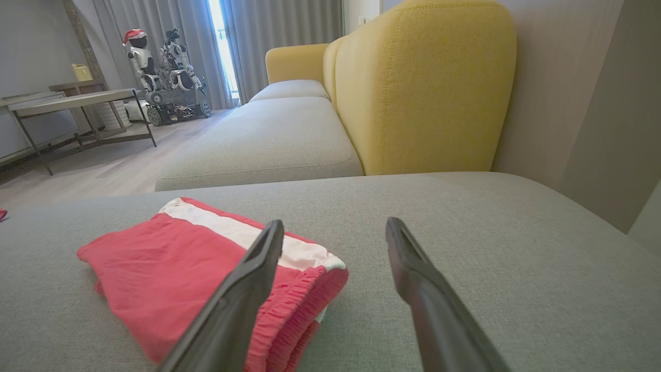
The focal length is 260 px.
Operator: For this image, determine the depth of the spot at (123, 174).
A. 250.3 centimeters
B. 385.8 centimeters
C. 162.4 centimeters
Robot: C
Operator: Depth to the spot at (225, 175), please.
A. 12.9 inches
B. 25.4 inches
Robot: B
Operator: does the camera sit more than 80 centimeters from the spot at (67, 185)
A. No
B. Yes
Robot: B
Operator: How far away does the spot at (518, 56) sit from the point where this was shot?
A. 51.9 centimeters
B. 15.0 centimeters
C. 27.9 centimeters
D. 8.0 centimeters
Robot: A
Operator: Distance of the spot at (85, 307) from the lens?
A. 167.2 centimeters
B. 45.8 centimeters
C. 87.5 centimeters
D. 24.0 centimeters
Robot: D
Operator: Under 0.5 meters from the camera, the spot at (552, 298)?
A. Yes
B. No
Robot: A
